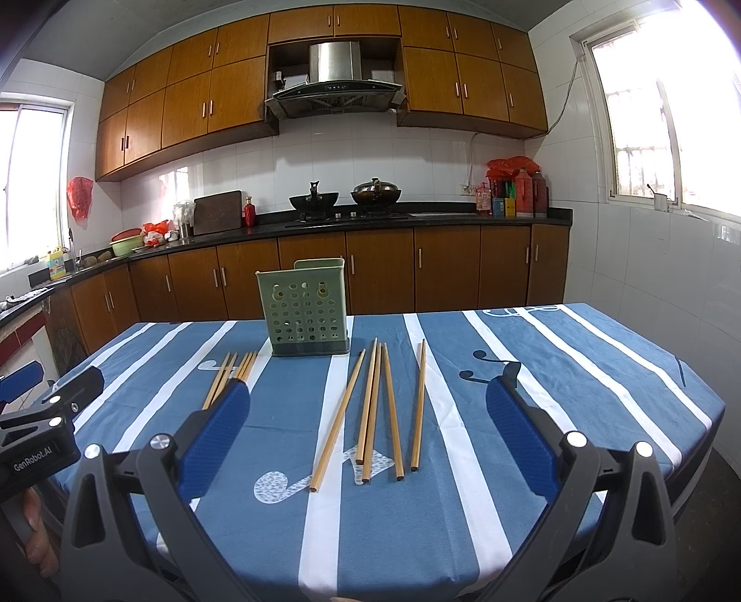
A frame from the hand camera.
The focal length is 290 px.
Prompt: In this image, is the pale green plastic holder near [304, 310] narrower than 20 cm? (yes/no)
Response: yes

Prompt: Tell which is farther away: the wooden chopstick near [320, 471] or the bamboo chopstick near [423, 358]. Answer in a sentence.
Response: Of the pair the wooden chopstick near [320, 471] and the bamboo chopstick near [423, 358], the one farther out is the bamboo chopstick.

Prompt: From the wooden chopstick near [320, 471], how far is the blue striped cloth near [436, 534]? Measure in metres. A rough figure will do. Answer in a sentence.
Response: The actual distance between the wooden chopstick near [320, 471] and the blue striped cloth near [436, 534] is close to 0.12 m.

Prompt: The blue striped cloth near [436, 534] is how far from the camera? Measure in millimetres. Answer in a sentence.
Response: From the viewpoint of this photo, the blue striped cloth near [436, 534] is 161 mm away.

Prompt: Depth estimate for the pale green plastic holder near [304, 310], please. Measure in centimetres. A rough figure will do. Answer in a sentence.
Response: In camera coordinates, the pale green plastic holder near [304, 310] has a depth of 42 cm.

